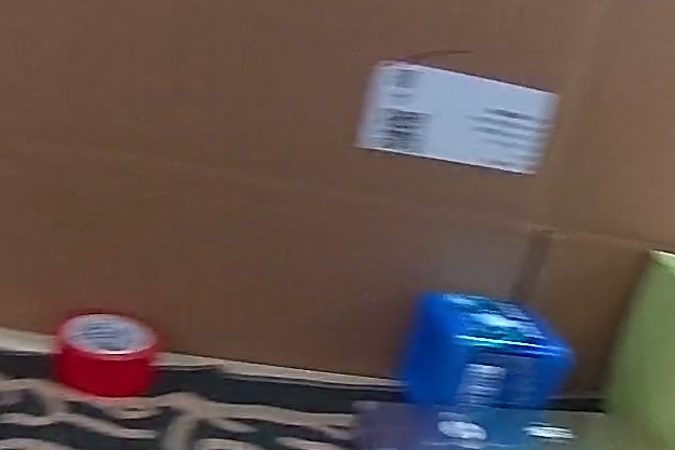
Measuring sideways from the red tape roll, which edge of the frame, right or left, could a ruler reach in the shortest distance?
left
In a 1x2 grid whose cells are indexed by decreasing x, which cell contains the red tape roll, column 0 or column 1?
column 1
